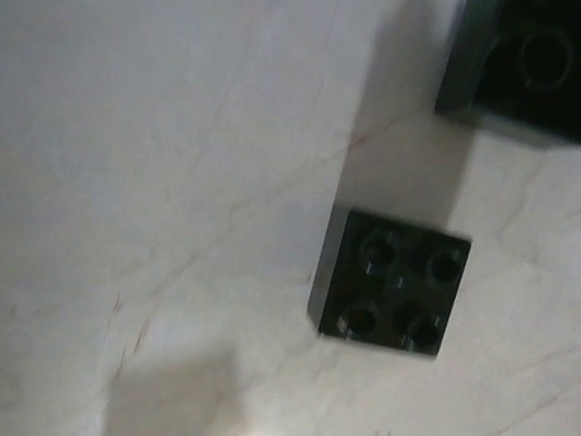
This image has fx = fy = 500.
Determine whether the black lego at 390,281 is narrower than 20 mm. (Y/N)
N
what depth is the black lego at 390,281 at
About 117 mm
